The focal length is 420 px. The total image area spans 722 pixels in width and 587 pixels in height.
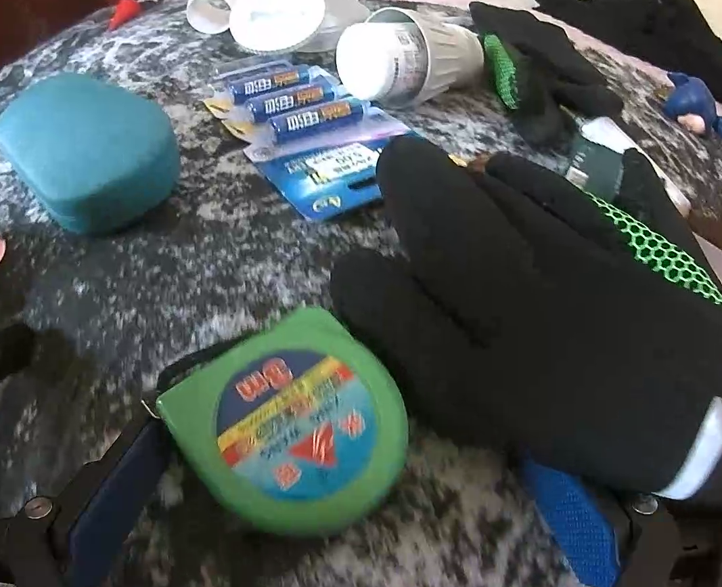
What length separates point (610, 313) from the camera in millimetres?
84

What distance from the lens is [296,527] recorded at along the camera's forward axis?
86 mm

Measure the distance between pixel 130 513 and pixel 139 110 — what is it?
6.22 inches

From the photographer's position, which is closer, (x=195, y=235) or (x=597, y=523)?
(x=597, y=523)

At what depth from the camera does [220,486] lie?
86mm

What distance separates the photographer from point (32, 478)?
0.092 m

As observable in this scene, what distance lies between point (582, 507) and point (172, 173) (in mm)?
179

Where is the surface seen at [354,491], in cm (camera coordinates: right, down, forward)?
(-0.1, 4.6, 9.0)

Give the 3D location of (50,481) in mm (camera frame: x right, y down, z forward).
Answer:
(-96, 59, 92)

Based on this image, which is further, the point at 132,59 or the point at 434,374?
the point at 132,59

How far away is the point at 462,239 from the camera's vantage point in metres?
0.105

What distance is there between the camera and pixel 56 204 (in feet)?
0.419

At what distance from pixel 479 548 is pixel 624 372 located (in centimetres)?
6.1

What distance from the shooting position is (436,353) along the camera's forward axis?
10.2 cm

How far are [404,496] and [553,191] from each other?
0.100 metres

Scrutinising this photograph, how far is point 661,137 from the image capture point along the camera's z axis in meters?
0.242

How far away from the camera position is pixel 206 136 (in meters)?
0.192

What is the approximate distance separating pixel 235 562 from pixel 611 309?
0.113 m

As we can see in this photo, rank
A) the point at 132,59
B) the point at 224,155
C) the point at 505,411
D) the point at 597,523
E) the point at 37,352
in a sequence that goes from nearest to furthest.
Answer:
the point at 597,523 < the point at 505,411 < the point at 37,352 < the point at 224,155 < the point at 132,59

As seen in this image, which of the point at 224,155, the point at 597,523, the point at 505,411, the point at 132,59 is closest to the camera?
the point at 597,523

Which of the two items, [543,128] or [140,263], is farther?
[543,128]

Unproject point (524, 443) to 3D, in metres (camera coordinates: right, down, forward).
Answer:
(0.037, 0.034, 0.085)

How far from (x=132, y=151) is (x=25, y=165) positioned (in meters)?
0.057
